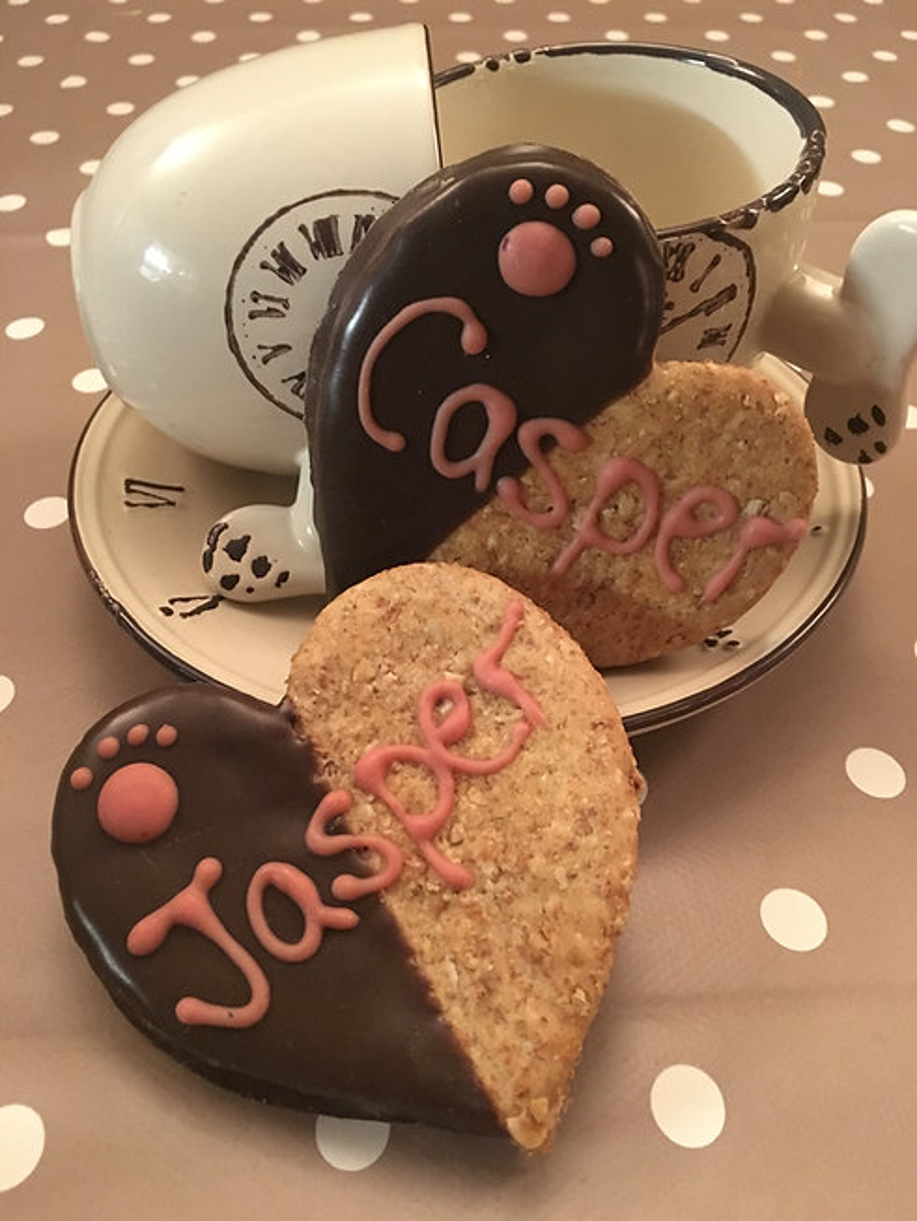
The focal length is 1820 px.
Operator: Can you measure the chocolate-dipped heart biscuit near x=366, y=861 to the white ceramic saucer near x=254, y=645?
Robot: 59 mm
Operator: Is the chocolate-dipped heart biscuit near x=366, y=861 small enough across to fit a 70 mm opening? Answer yes or no.
Robot: no
Operator: depth of the chocolate-dipped heart biscuit near x=366, y=861
Robot: 295 mm
Operator: What's the camera's distance to the white ceramic saucer near x=254, y=645?
Robot: 336 mm
Operator: I need the length of the white ceramic saucer near x=254, y=645.
Robot: 144 mm
